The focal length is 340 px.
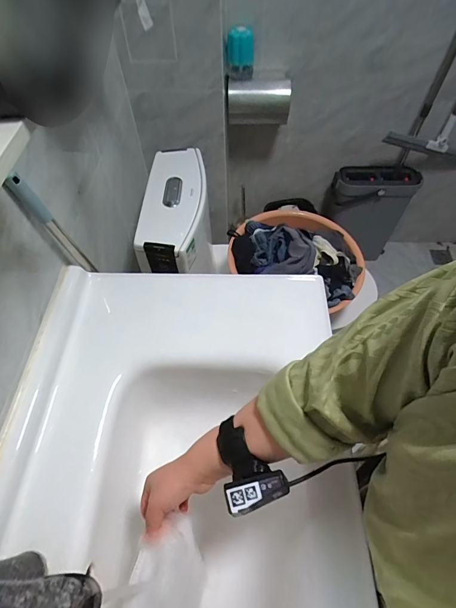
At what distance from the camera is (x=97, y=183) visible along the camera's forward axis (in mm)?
764

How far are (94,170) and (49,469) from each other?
1.972ft

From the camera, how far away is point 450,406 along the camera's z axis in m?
0.23

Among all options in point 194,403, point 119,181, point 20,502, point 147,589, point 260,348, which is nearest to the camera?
point 147,589

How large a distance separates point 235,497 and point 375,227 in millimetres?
1501

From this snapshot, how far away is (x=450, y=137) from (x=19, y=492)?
5.531 ft

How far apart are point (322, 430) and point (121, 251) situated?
2.355 feet

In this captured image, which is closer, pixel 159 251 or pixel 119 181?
pixel 159 251

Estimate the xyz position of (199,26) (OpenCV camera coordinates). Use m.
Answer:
(-0.070, -0.671, 0.820)

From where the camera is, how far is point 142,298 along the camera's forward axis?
65.1 cm

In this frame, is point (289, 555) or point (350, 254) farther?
point (350, 254)

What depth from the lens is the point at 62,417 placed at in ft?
1.74

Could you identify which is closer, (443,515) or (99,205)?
(443,515)

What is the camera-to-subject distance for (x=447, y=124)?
1.28 meters

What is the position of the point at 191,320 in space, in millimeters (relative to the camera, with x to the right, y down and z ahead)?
(-71, 32, 667)

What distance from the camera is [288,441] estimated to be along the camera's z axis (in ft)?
1.18

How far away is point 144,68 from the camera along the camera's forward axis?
91.0 centimetres

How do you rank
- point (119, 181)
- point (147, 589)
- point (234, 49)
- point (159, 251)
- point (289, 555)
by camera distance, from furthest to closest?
point (234, 49) > point (119, 181) > point (159, 251) > point (289, 555) > point (147, 589)

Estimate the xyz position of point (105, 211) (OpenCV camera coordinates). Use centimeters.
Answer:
(-29.0, -21.8, 80.1)

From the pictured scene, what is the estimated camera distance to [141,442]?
585 mm

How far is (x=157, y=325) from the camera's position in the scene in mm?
662

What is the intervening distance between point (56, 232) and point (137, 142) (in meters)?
0.65

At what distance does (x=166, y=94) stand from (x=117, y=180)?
0.31 meters
